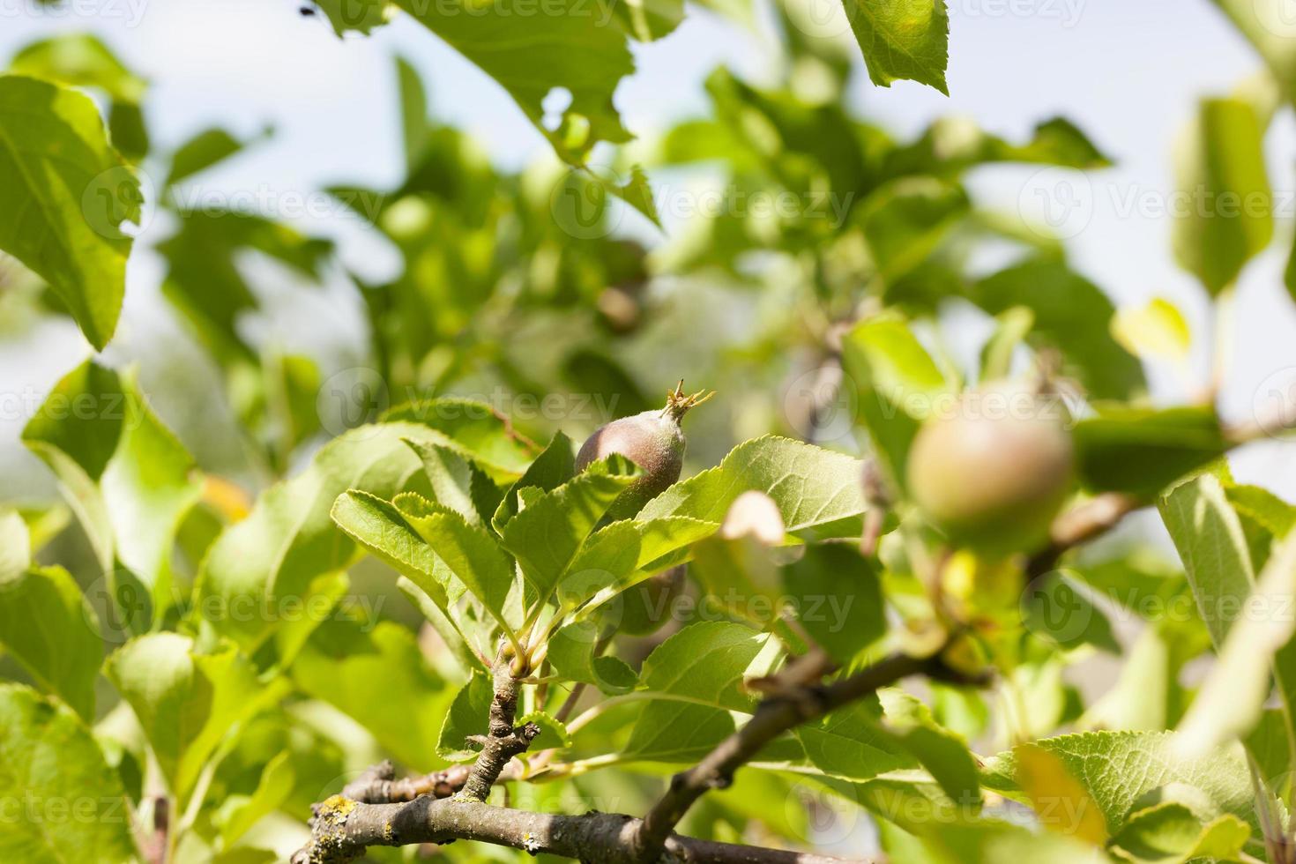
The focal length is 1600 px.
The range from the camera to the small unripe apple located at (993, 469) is 0.24 m.
